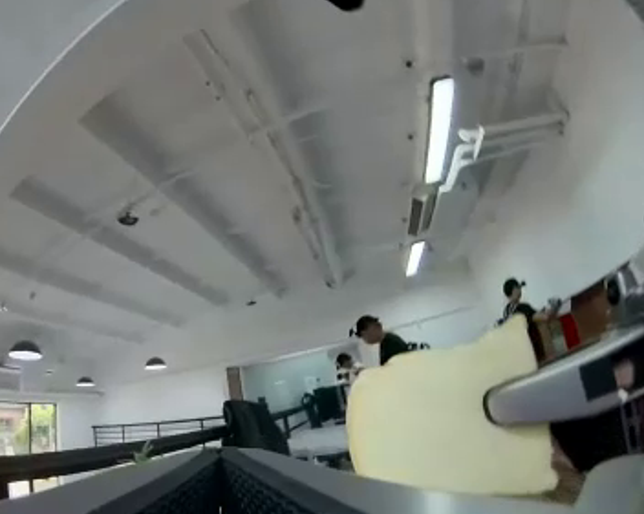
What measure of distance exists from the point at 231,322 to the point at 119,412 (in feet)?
11.900

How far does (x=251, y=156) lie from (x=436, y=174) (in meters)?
1.910

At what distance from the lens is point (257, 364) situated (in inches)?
232.90

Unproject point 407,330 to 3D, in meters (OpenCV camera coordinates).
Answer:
(1.759, 1.404, 5.711)

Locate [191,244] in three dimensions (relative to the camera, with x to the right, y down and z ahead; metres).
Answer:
(-1.988, -0.263, 4.023)

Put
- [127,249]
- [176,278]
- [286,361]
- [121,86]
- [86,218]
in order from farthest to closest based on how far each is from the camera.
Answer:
[286,361], [176,278], [127,249], [86,218], [121,86]

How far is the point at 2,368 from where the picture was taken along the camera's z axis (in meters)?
2.962

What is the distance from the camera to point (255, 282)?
5818 millimetres

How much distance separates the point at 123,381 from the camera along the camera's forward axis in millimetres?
5067

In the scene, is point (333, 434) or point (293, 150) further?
point (293, 150)

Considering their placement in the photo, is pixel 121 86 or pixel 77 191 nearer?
pixel 121 86

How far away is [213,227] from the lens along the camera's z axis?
3678 mm

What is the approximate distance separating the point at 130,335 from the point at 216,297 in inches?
99.87

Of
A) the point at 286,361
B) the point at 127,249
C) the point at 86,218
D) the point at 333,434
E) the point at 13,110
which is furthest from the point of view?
the point at 286,361

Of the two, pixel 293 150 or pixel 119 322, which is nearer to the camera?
pixel 293 150

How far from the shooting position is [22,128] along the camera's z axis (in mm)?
634

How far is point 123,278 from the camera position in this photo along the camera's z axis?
4.030 meters

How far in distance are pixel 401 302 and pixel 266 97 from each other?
4878 millimetres

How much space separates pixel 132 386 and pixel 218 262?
3968mm

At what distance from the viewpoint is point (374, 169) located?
11.782ft

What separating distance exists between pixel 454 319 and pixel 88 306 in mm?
7404

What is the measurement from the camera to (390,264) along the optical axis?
6.186m

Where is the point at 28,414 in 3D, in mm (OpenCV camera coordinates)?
(-6634, 3514, 3287)
